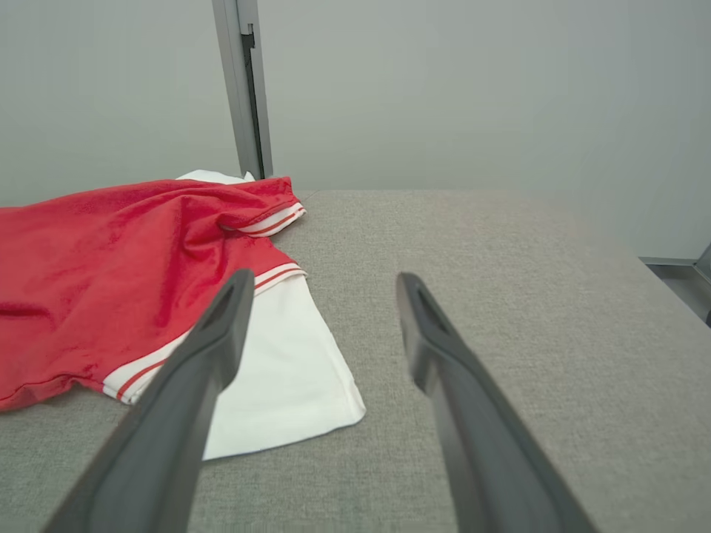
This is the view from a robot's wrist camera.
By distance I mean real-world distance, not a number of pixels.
The spot at (629,134) and the spot at (515,21) are 30.3 cm apart.
Between the spot at (69,84) and the spot at (629,134), the one lying at greater depth is the spot at (629,134).
The spot at (332,487) has a depth from the camera of 18.0 cm.
The spot at (515,21) lies at roughly 54.7 cm from the camera.
Measured from the camera, the spot at (176,211) is 29.0 cm away.
Depth-wise, of the spot at (492,246) and the spot at (504,74), the nearer is the spot at (492,246).
